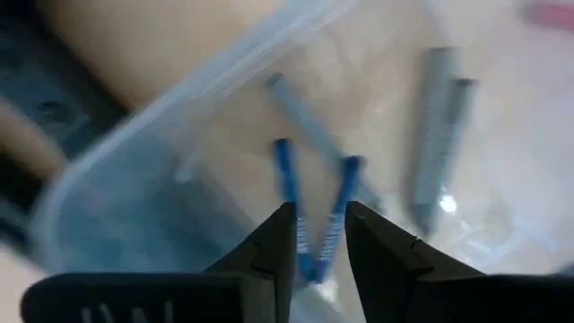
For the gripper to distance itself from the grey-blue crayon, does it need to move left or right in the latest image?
left
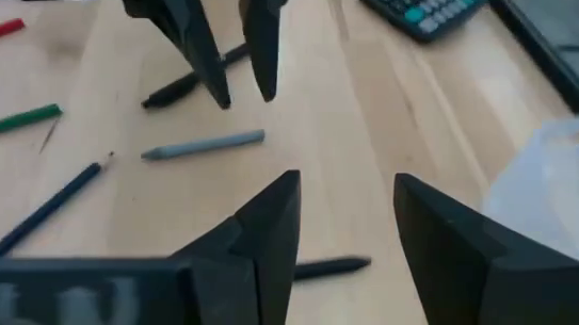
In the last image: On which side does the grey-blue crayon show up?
left
